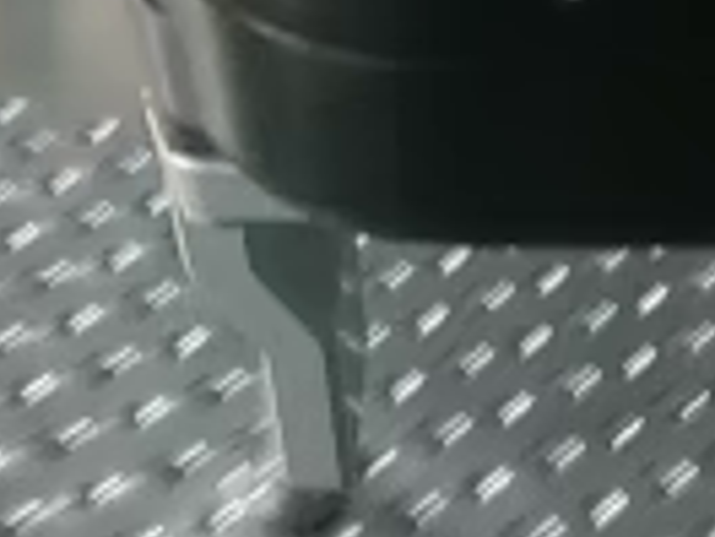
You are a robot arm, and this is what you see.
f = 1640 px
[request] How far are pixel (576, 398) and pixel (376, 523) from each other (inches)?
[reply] My estimate is 1.9 inches.
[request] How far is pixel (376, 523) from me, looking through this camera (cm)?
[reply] Estimated at 26.7 centimetres.
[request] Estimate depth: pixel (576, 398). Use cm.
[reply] It's about 29.4 centimetres away.
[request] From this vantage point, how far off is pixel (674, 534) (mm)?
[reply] I'd estimate 268 millimetres.
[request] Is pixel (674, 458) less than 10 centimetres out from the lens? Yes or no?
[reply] no
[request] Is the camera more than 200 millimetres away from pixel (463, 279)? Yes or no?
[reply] yes
